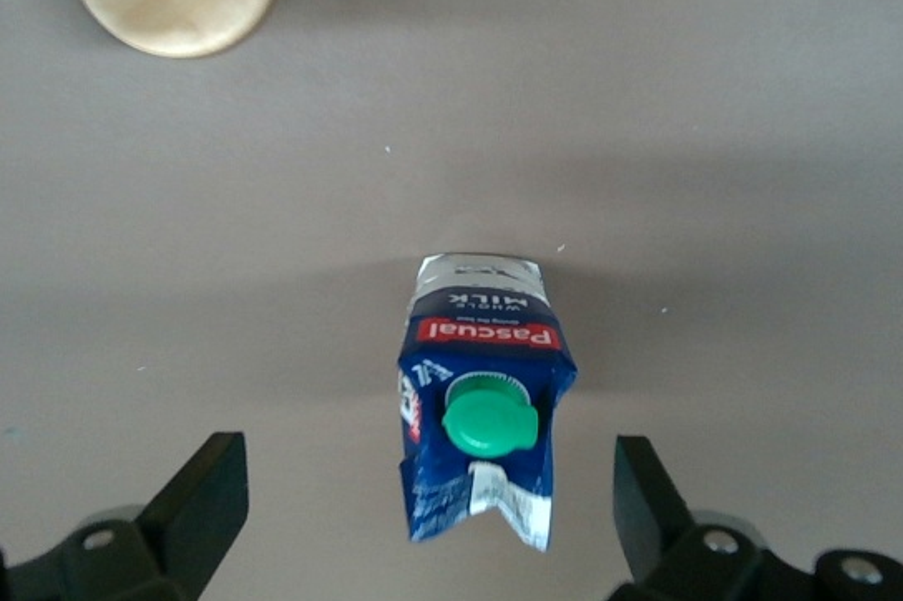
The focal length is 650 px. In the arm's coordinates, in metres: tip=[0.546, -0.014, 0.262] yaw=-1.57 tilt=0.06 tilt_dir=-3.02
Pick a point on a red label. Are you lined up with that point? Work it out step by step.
Red label: at (437, 331)
Where the gripper would land: (441, 364)
Error right in the picture ≈ -0.003 m
Error up in the picture ≈ 0.008 m
Picture right, in the arm's axes = (cos(yaw), sin(yaw)) = (cos(-1.57), sin(-1.57)) = (0.001, -1.000)
Picture up, in the arm's axes = (-sin(yaw), cos(yaw)) = (1.000, 0.001)
Move = error right * picture right + error up * picture up = -0.003 * (0.001, -1.000) + 0.008 * (1.000, 0.001) = (0.008, 0.003) m
New position = tip + move = (0.546, -0.014) + (0.008, 0.003) = (0.554, -0.011) m
Distance to move = sqrt(0.008^2 + 0.003^2) = 0.009 m
Lined up (within 0.02 m)? 0.009 < 0.02, so yes
